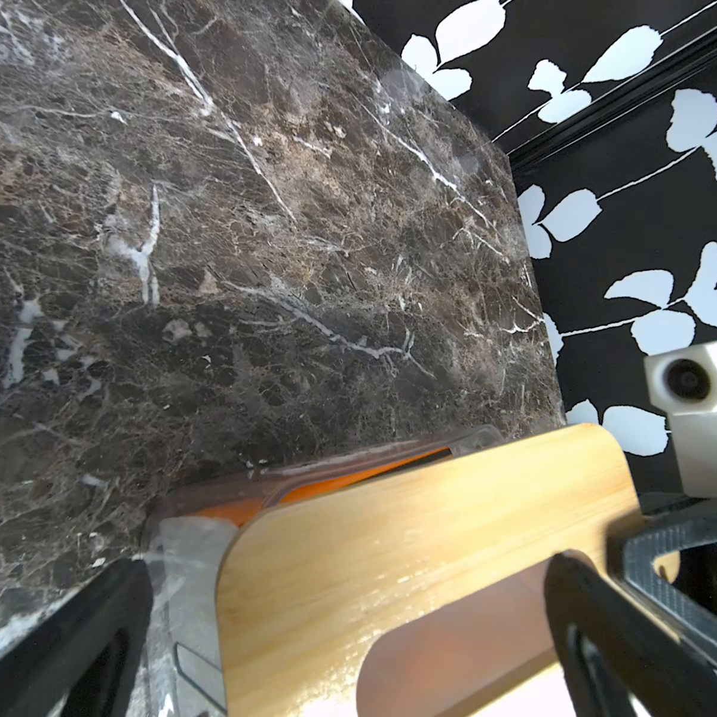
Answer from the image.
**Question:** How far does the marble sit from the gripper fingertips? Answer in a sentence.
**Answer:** From the fingertips, the distance to the marble comes to 20.2 centimetres.

